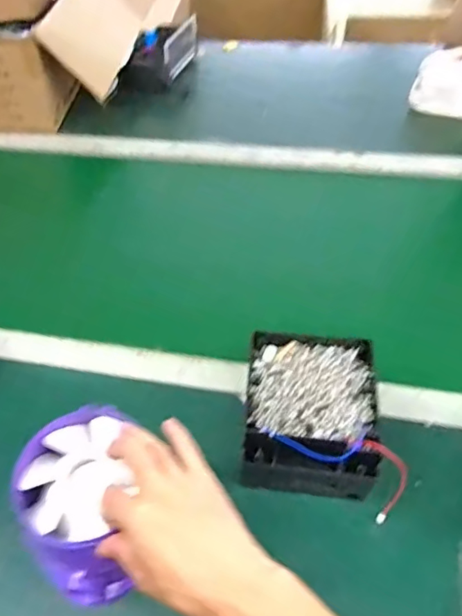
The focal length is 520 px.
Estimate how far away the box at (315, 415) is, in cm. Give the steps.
Endpoints: (311, 335), (311, 495)
Real span ≈ 15.6 cm
Apparent span = 495 − 335 = 160 px
Distance = focal length × real span / apparent span = 520 × 15.6 / 160 = 50.7 cm
